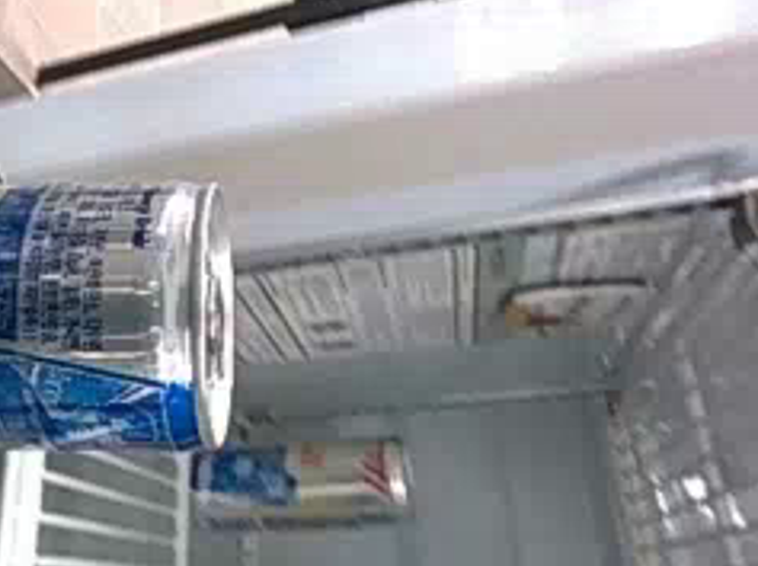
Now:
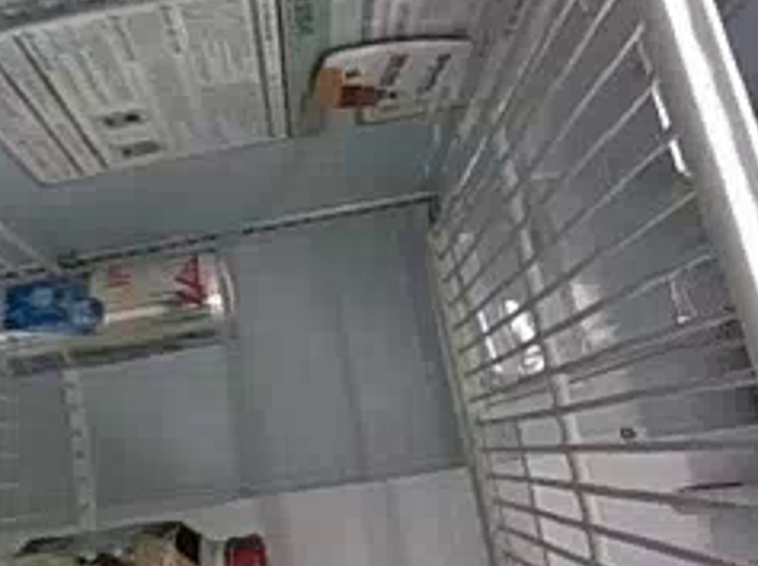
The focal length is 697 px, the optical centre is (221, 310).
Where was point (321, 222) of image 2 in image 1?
[497, 402]
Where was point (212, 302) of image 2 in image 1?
[395, 488]
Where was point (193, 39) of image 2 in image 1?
[400, 280]
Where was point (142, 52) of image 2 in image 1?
[355, 287]
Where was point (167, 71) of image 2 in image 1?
[374, 298]
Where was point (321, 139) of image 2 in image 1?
[505, 343]
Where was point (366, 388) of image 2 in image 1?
out of view
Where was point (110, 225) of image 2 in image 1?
[300, 394]
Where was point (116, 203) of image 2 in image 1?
[309, 379]
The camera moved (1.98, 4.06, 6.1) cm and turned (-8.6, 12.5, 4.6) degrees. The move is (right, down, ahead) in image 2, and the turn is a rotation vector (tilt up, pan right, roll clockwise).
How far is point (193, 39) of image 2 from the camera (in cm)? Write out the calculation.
In image 1: (400, 280)
Lens distortion: small
Without the rotation = (400, 280) rotated by (8.6, -12.5, -4.6) degrees = (239, 168)
Shift in y = 168 - 39 = 129 px
Pixels from centre = 168 - 310 = -142 px
Depth = (focal length · move down - pixels from centre · move ahead) / shift = (697 · 4.06 - (-142) · 6.1) / 129 = (2829.82 - (-866.2)) / 129 = 3696.02 / 129 = 28.7 cm
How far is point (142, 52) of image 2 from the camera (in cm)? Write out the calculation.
In image 1: (355, 287)
Lens distortion: small
Without the rotation = (355, 287) rotated by (8.6, -12.5, -4.6) degrees = (196, 177)
Shift in y = 177 - 52 = 125 px
Pixels from centre = 177 - 310 = -133 px
Depth = (focal length · move down - pixels from centre · move ahead) / shift = (697 · 4.06 - (-133) · 6.1) / 125 = (2829.82 - (-811.3)) / 125 = 3641.12 / 125 = 29.1 cm
